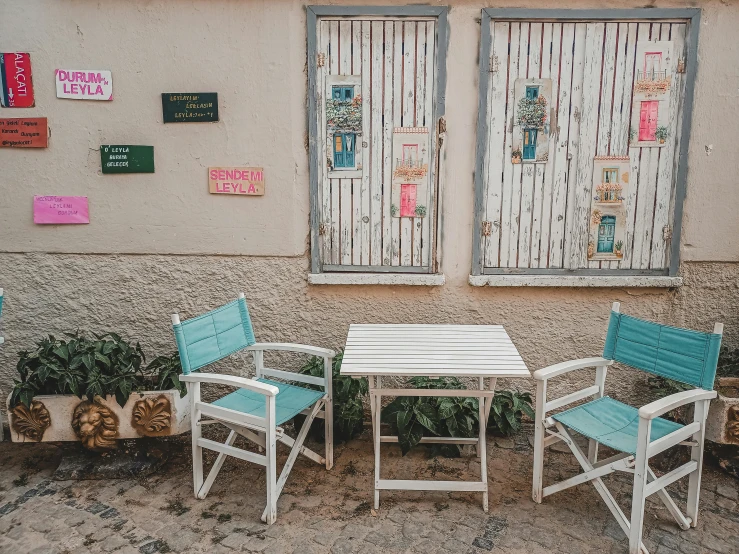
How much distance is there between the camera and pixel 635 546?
308 cm

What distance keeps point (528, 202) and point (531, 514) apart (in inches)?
83.0

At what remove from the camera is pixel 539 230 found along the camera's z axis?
4.38 m

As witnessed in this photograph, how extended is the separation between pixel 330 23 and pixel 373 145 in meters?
0.88

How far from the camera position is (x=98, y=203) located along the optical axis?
4.41 m

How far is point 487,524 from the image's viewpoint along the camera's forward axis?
3.39 metres

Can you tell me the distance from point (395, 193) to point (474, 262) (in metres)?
0.77

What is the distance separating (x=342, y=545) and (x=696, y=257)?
125 inches

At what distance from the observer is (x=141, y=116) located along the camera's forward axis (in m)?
4.30

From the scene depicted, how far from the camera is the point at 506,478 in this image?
3.86m

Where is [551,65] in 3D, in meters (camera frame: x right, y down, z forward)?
(1.26, -1.47, 4.18)

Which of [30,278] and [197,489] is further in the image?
[30,278]

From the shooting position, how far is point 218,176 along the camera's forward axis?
4.36 meters

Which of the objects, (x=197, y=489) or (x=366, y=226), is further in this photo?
(x=366, y=226)

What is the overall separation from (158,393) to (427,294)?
198 centimetres

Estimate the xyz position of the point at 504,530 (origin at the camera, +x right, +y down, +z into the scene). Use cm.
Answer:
(75, 140, 334)

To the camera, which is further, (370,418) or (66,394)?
(370,418)

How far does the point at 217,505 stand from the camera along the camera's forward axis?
358 centimetres

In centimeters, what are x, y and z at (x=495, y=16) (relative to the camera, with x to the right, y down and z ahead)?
(86, -177, 411)

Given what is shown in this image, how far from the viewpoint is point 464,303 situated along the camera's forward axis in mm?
4484

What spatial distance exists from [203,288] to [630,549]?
3225mm
